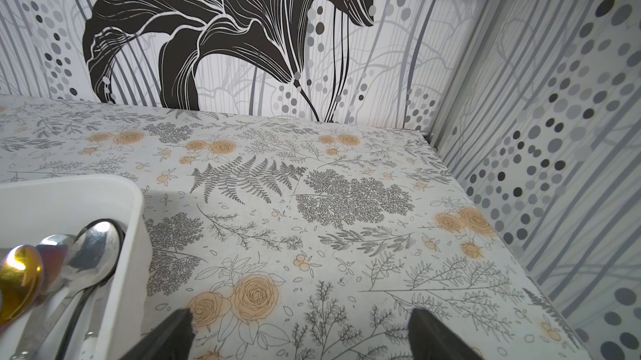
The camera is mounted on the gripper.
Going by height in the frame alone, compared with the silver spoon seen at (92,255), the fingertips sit lower.
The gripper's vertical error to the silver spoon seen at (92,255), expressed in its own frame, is 46 mm down.
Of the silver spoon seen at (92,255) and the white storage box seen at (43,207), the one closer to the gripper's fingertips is the silver spoon.
